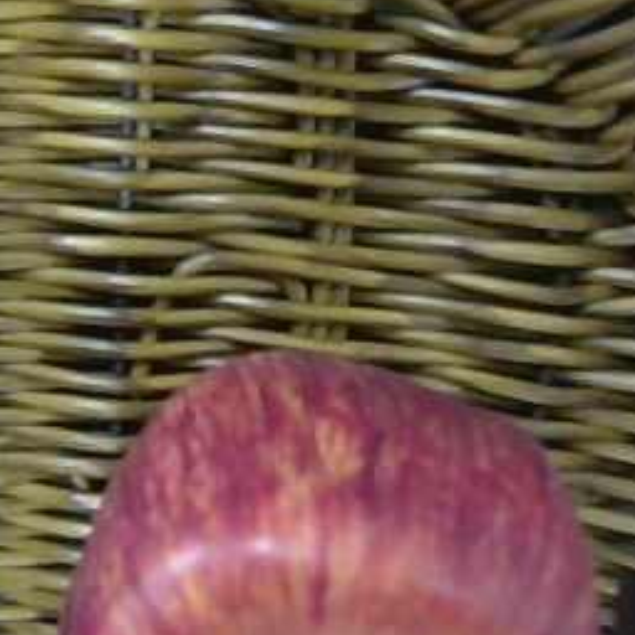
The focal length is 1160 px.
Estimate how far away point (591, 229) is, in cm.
19.0
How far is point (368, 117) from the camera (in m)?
0.187
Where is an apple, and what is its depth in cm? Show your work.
Location: (331, 589)
Endpoints: (73, 589), (594, 589)
Size in the image = 594 − 73 = 521 px
Actual size ≈ 6.4 cm
Depth = focal length × actual size / size in the image = 1160 × 6.4 / 521 = 14.2 cm
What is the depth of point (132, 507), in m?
0.147
